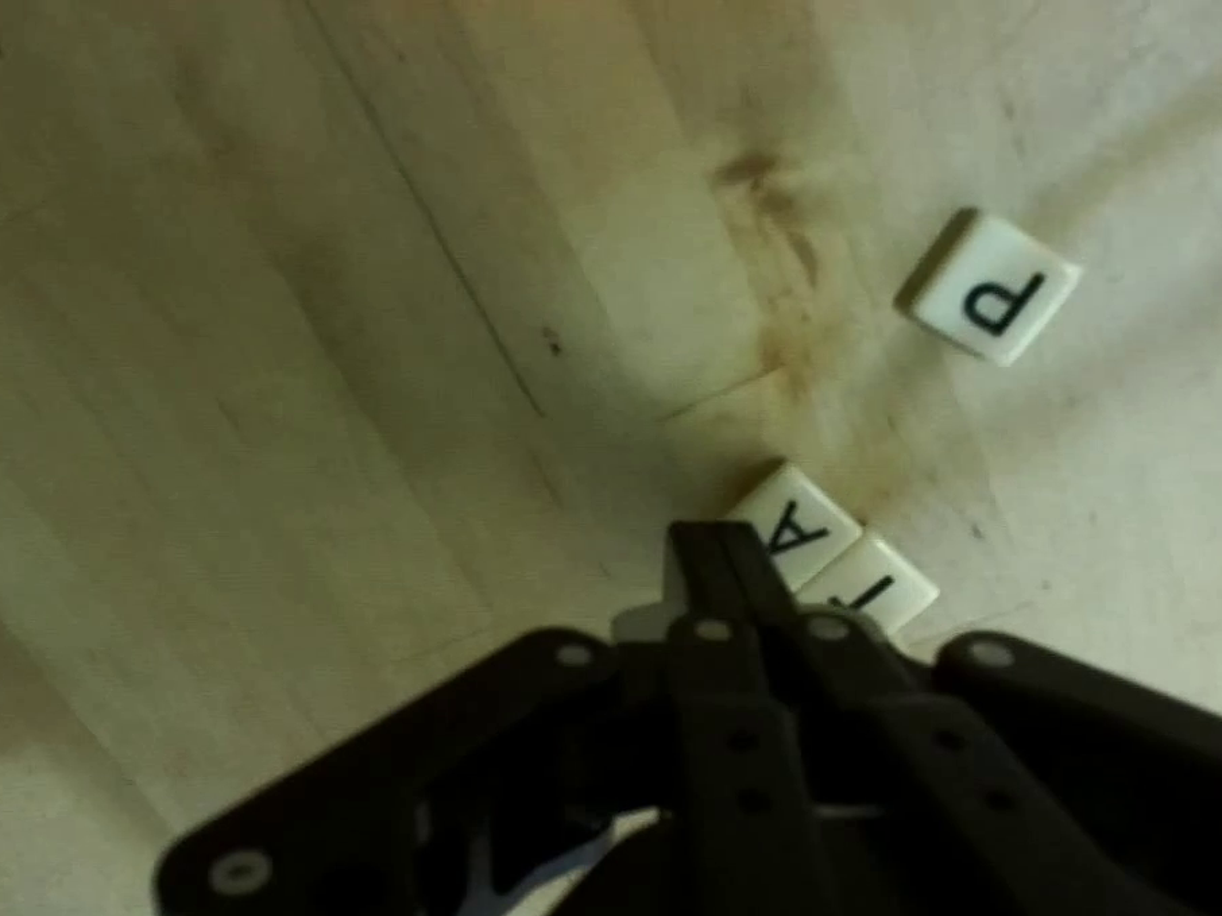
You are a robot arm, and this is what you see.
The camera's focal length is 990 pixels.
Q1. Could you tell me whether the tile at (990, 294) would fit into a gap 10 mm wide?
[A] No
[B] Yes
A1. [A] No

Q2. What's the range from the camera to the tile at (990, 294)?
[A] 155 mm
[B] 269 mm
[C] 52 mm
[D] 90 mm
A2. [A] 155 mm

